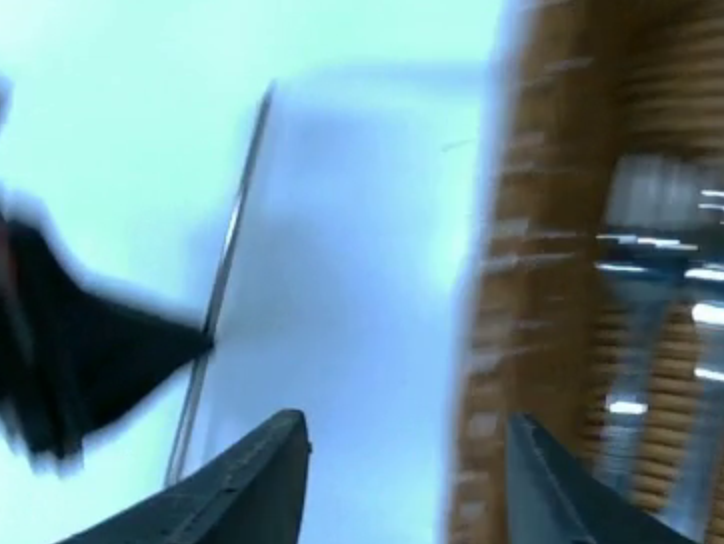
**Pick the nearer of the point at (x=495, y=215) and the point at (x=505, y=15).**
the point at (x=495, y=215)

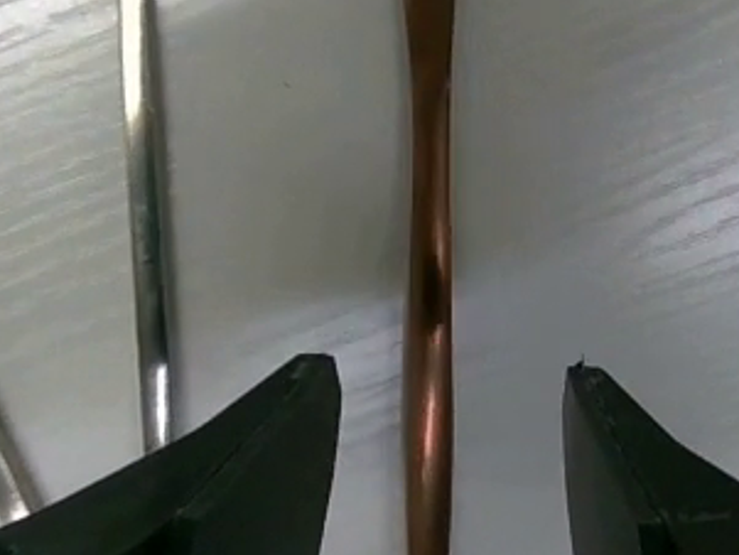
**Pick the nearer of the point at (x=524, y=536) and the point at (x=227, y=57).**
the point at (x=227, y=57)

